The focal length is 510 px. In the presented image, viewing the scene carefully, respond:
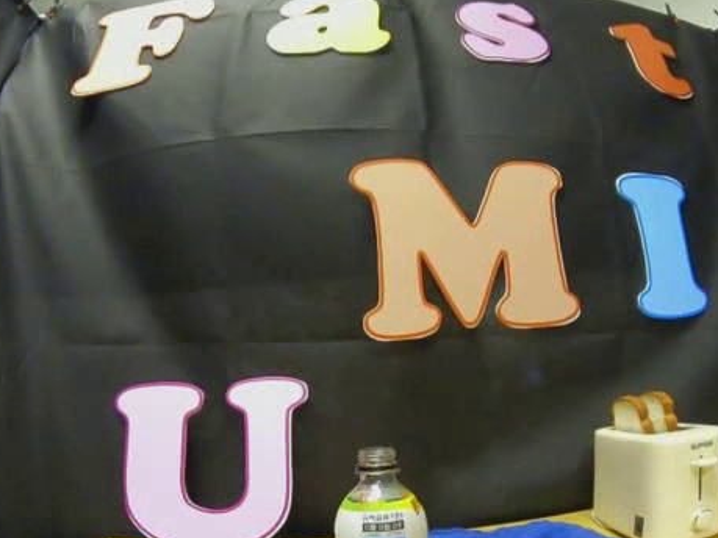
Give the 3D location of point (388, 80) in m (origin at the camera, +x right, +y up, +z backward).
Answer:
(0.056, 0.408, -0.883)

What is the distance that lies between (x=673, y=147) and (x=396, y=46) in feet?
2.065

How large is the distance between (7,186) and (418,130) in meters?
0.728

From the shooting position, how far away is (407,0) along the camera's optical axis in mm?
954

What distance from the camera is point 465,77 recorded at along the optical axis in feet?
2.956

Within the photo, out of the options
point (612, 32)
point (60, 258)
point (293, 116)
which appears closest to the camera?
point (60, 258)

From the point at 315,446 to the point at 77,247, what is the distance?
530mm

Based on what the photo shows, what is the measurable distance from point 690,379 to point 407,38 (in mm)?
931

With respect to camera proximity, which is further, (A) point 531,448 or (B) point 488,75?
(B) point 488,75

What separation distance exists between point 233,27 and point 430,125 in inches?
18.47

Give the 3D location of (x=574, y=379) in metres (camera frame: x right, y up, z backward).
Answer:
(0.367, -0.197, -0.768)

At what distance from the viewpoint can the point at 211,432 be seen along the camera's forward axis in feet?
2.215

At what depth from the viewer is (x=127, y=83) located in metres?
0.840

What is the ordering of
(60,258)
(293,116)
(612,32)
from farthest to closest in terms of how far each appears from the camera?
(612,32) → (293,116) → (60,258)

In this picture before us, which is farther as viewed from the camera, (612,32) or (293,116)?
(612,32)

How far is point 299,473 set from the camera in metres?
0.675

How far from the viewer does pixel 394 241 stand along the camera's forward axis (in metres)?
0.778

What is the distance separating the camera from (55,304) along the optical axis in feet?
2.279

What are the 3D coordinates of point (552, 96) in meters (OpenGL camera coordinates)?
(0.384, 0.415, -0.910)

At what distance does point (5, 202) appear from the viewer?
0.706m

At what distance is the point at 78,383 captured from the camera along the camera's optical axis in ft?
2.185

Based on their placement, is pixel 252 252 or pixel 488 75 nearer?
pixel 252 252

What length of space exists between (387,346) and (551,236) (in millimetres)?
362
